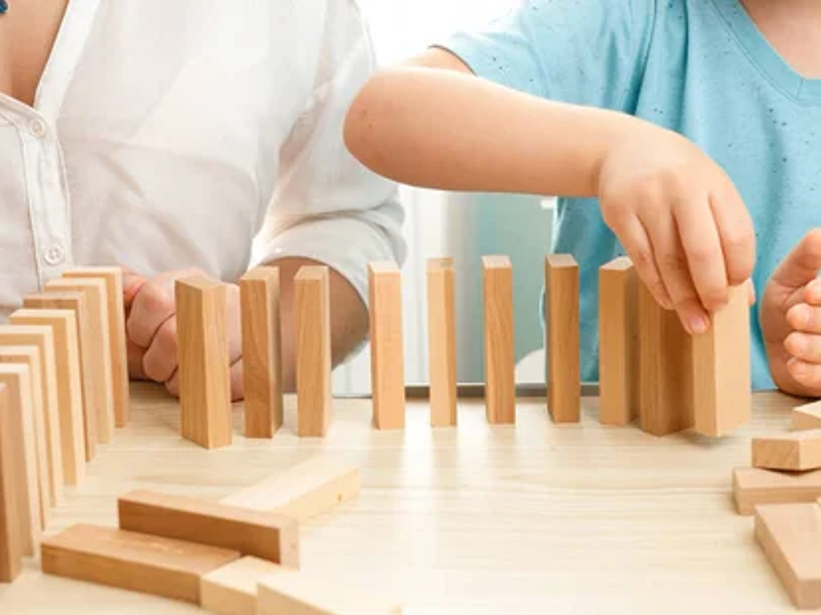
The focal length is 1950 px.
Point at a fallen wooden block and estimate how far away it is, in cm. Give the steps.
Location: (131, 560)
Endpoints: (42, 550), (236, 558)
Size in the image = sqrt((236 - 42)^2 + (558 - 550)^2) = 194 px
Physical size: about 7.7 cm
Distance from the camera = focal length * physical size / size in the image = 1950 * 7.7 / 194 = 77.4 cm
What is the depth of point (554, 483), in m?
0.87
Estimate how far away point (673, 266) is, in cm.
88.3
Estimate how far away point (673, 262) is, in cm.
88.3
